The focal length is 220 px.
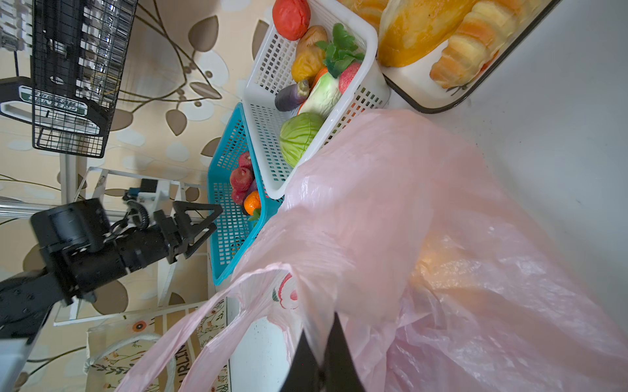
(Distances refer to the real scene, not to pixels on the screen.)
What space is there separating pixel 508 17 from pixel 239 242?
1.985 ft

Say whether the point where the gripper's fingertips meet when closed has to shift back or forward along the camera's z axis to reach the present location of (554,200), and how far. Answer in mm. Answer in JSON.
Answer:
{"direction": "forward", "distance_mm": 99}

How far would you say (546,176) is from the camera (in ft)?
0.655

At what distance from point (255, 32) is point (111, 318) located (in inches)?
29.81

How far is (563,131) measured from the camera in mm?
196

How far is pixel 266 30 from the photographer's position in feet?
1.682

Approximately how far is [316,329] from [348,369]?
18 mm

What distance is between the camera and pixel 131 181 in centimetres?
72.7

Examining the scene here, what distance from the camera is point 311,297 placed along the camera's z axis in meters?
0.085

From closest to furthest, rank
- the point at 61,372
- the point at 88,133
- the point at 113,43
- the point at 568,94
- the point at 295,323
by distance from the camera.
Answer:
the point at 295,323 → the point at 568,94 → the point at 113,43 → the point at 88,133 → the point at 61,372

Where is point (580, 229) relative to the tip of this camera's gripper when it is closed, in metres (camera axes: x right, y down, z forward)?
(0.213, -0.021, 0.086)

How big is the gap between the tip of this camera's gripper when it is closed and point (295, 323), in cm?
9.3

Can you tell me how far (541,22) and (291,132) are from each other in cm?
30.9

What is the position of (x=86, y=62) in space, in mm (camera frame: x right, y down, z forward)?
(-360, -183, 335)

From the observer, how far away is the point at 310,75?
425mm

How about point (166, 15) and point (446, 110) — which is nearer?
point (446, 110)

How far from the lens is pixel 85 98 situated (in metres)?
0.375

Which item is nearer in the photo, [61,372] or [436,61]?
[436,61]

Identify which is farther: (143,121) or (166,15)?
(143,121)

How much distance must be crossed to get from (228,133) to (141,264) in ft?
1.200

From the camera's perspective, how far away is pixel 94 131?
420 mm

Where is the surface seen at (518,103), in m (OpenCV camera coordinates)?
(0.198, -0.083, 0.223)

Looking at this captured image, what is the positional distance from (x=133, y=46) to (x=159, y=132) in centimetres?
21.5

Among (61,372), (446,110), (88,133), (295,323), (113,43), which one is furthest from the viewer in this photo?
(61,372)

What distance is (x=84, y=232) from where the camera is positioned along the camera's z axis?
1.006 feet

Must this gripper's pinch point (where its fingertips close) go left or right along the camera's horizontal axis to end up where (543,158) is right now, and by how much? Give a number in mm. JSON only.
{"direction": "right", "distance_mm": 205}

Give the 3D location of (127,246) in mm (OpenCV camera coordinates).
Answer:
(-299, 80, 337)
